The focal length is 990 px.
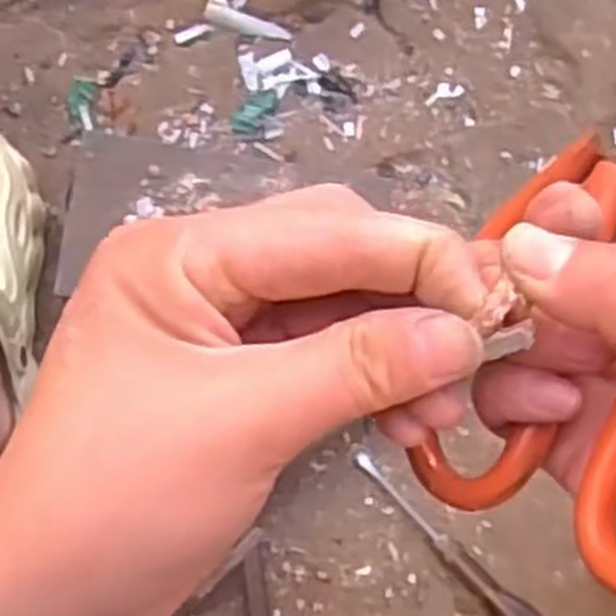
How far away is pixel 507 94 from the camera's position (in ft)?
2.49

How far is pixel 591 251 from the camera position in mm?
206

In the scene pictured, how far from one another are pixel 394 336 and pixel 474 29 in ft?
1.96

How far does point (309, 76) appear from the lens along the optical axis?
29.84 inches

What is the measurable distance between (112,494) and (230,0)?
627 millimetres

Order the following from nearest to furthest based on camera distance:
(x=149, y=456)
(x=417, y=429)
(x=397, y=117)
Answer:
(x=149, y=456), (x=417, y=429), (x=397, y=117)

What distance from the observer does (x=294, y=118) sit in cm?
75.5

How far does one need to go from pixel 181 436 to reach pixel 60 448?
1.02 inches

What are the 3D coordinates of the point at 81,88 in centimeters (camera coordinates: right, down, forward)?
(-17.0, -16.5, 75.4)

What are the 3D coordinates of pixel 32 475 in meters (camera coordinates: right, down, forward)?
(-0.057, 0.035, 0.205)

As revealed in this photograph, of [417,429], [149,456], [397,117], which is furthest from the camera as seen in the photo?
[397,117]

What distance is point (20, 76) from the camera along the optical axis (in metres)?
0.75

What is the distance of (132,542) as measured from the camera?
0.20m

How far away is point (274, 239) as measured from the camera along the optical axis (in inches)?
8.47

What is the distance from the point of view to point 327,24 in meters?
0.76

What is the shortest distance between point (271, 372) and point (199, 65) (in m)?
0.59

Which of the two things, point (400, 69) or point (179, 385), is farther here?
point (400, 69)

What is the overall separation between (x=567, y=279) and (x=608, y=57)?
1.982ft

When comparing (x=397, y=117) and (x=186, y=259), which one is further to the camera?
(x=397, y=117)

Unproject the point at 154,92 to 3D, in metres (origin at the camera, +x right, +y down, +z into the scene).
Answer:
(-0.116, -0.163, 0.757)

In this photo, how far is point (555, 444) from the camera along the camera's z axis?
0.794 ft

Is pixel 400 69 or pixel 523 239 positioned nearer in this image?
pixel 523 239

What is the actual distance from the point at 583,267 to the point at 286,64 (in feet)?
1.92
